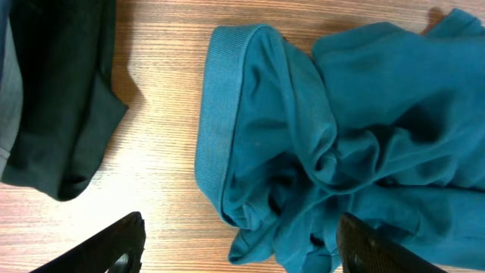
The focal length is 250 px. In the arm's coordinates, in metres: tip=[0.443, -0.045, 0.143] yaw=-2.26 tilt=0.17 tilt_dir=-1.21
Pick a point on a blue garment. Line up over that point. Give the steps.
Blue garment: pixel (342, 133)
Where the gripper would land: (229, 127)
Error right in the picture ≈ 0.101 m
Error up in the picture ≈ -0.002 m
Picture right, in the arm's axes = (cos(yaw), sin(yaw)) = (cos(-2.26), sin(-2.26)) = (-0.636, -0.772)
Picture up, in the arm's axes = (-sin(yaw), cos(yaw)) = (0.772, -0.636)
Move = error right · picture right + error up · picture up = 0.101 · (-0.636, -0.772) + (-0.002) · (0.772, -0.636) = (-0.066, -0.077) m
Target = tip + move = (0.443, -0.045) + (-0.066, -0.077) = (0.377, -0.122) m
Distance to move = √((-0.066)² + (-0.077)²) = 0.101 m
Lined up to begin with (within 0.02 m)? 0.101 ≥ 0.02, so no
